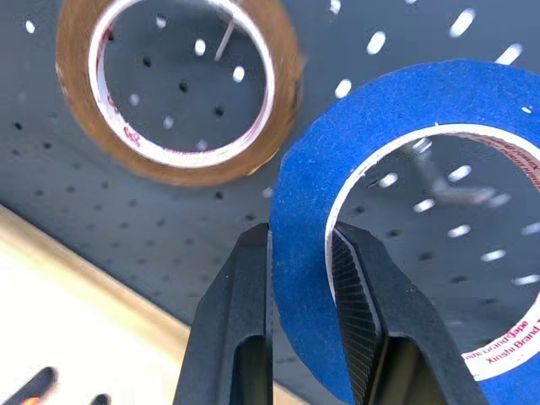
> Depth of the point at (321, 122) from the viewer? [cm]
I'd say 9.8 cm.
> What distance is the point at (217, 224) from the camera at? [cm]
I'd say 23.0 cm.
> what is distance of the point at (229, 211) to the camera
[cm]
It's roughly 21.6 cm from the lens.
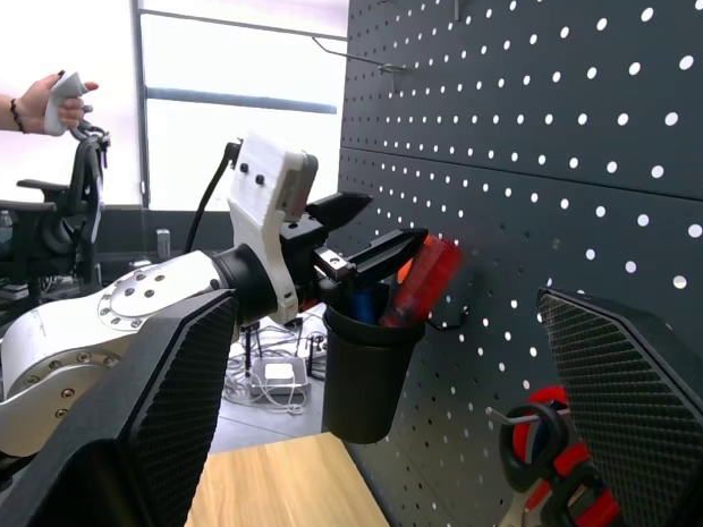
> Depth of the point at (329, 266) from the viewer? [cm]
I'd say 28.8 cm.
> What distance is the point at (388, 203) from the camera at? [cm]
I'd say 46.9 cm.
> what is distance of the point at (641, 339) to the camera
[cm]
It's roughly 7.5 cm from the lens.
